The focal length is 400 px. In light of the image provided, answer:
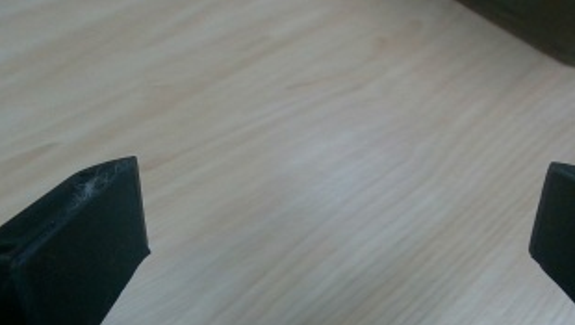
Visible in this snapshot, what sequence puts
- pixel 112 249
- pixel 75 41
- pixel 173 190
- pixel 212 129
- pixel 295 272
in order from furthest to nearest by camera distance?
pixel 75 41
pixel 212 129
pixel 173 190
pixel 295 272
pixel 112 249

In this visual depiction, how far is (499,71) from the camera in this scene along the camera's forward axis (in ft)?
1.023

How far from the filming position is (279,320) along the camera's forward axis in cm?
20.6

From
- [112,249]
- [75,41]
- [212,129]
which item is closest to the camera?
[112,249]

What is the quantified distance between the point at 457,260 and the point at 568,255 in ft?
0.516

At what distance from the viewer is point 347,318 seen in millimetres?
207

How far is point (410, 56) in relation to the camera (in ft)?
1.054

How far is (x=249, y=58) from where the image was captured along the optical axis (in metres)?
0.320

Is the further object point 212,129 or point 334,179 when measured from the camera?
point 212,129

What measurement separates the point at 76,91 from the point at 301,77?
0.544ft

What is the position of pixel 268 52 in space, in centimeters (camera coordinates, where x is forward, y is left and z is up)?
(32.4, 1.5, 8.8)

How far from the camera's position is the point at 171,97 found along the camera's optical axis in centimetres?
29.6

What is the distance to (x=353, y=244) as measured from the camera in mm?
230

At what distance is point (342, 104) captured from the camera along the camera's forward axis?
0.291m

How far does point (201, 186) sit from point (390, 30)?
21.0 cm

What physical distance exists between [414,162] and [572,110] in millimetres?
135

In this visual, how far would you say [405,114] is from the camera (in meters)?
0.286

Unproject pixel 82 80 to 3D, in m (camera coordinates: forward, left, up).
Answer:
(0.306, 0.153, 0.061)

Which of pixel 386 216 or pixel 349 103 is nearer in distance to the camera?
pixel 386 216

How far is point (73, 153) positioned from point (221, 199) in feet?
0.350

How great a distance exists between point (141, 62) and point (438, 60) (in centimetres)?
23.5

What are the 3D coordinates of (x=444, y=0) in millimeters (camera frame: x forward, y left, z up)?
(365, -145, 149)

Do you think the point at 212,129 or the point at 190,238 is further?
the point at 212,129
